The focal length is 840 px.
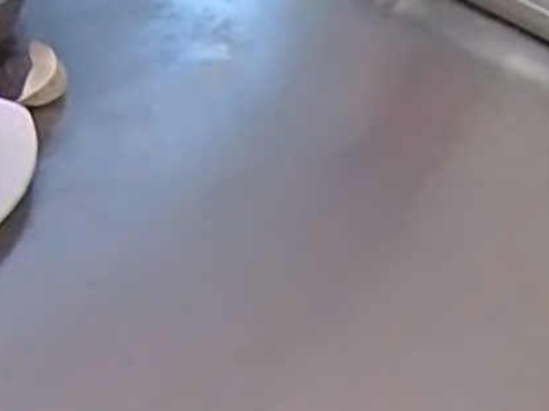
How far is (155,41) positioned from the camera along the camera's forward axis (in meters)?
0.795

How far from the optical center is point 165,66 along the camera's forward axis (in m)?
0.752

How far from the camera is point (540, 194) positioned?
0.636m

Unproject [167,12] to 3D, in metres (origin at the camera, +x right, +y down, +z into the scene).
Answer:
(-0.105, -0.189, 0.825)

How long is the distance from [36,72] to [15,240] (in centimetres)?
16.8

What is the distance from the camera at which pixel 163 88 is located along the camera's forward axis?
2.392 ft

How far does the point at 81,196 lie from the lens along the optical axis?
0.629 meters

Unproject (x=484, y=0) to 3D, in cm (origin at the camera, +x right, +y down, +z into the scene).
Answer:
(21.2, -20.7, 82.9)

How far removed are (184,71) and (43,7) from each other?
20.9cm

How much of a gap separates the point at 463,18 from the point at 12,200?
1.628ft

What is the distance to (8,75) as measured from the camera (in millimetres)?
754

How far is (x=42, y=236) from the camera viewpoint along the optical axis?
60.6 centimetres

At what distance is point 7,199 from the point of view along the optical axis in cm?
59.4

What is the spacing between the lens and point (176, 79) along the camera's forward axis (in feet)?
2.416

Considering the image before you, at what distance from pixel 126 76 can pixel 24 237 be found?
201 mm

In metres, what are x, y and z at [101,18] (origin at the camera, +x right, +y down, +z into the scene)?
(-0.172, -0.187, 0.847)

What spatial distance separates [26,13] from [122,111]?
20.8cm
